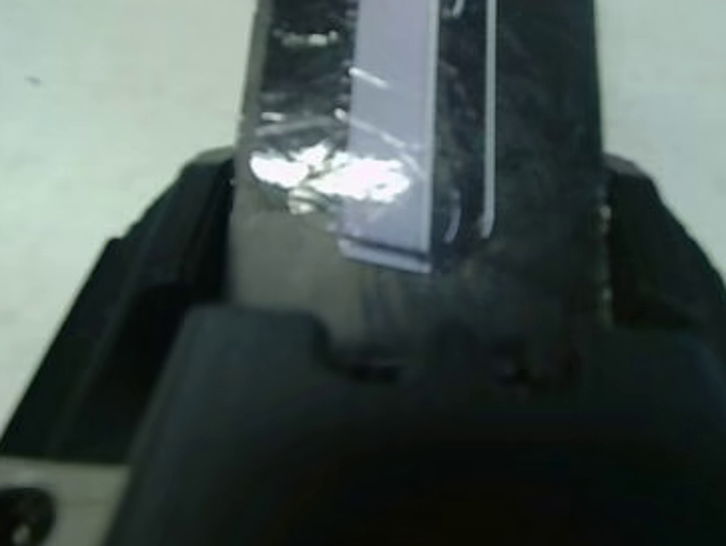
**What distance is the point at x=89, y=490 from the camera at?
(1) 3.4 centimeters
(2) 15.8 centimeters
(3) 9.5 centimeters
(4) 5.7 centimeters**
4

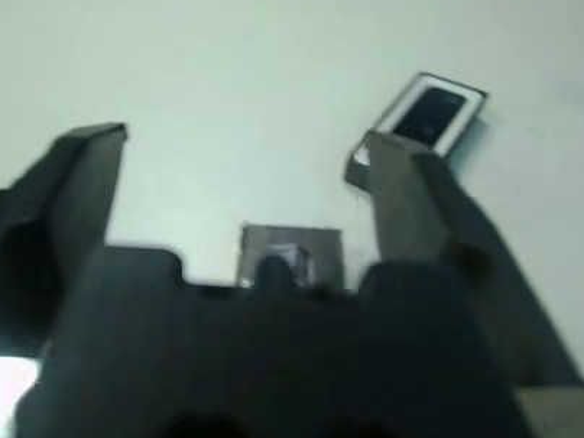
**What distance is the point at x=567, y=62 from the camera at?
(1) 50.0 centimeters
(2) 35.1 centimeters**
2

